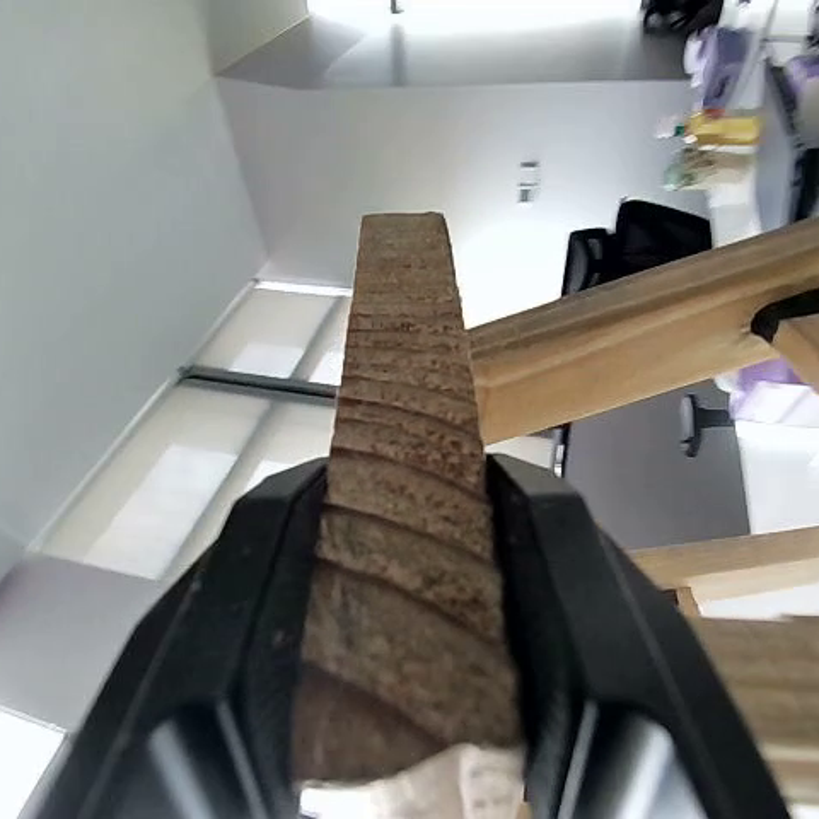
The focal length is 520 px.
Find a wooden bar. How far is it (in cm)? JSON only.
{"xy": [656, 331], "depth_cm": 16.1}
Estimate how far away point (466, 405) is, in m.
0.114
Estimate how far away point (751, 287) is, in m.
0.158
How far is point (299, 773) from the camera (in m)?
0.067
